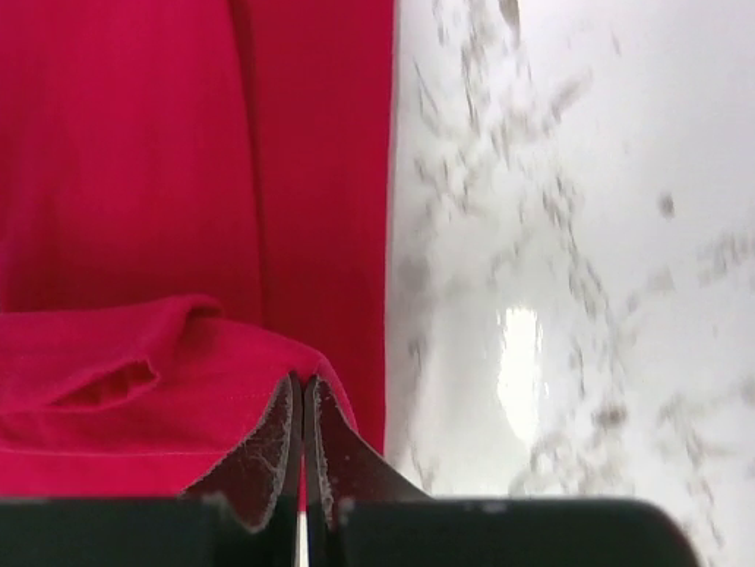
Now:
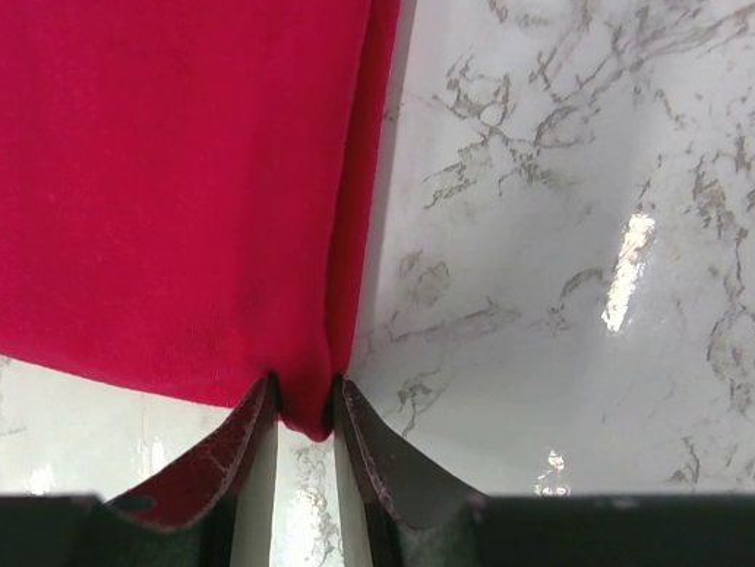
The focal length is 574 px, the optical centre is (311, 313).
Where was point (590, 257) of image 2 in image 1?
[502, 246]
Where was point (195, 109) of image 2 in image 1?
[273, 192]
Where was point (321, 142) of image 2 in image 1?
[352, 201]
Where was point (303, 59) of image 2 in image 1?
[339, 159]
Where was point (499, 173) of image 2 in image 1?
[448, 209]
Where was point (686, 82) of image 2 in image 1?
[529, 156]
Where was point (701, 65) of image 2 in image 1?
[533, 148]
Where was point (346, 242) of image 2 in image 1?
[368, 258]
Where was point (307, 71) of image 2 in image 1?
[342, 165]
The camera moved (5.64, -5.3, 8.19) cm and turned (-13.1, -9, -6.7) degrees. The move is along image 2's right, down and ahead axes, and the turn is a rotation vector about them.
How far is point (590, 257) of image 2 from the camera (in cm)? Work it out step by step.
Same point in image 1: (502, 246)
Lens distortion: small
Corrected for the turn = (502, 246) rotated by (13.1, 9, 6.7) degrees = (638, 129)
Shift in y = 129 - 257 = -128 px
Pixels from centre = 129 - 313 = -184 px
Depth = (focal length * move down - pixels from centre * move ahead) / shift = (574 * (-5.3) - (-184) * 8.19) / (-128) = (-3042.2 - (-1506.96)) / (-128) = -1535.24 / (-128) = 12.0 cm
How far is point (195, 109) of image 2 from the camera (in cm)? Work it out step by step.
Same point in image 1: (273, 192)
Lens distortion: small
Corrected for the turn = (273, 192) rotated by (13.1, 9, 6.7) degrees = (388, 46)
Shift in x = 388 - 195 = 193 px
Pixels from centre = 388 - 311 = 77 px
Depth = (focal length * move right - pixels from centre * move ahead) / shift = (574 * 5.64 - 77 * 8.19) / 193 = (3237.36 - 630.63) / 193 = 2606.73 / 193 = 13.5 cm
